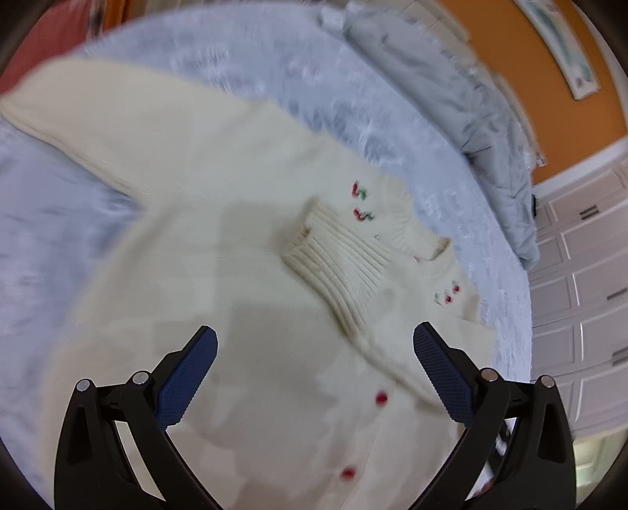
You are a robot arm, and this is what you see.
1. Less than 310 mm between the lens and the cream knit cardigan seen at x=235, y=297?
yes
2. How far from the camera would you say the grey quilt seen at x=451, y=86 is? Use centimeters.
Maybe 69.9 cm.
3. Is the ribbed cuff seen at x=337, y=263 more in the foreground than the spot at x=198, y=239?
no
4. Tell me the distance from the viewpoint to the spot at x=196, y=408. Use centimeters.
It's roughly 12.2 cm from the lens.
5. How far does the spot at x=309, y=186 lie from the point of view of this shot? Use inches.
Depth: 9.7 in.
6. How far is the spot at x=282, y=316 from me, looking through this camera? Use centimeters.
Roughly 18.7 cm from the viewpoint.
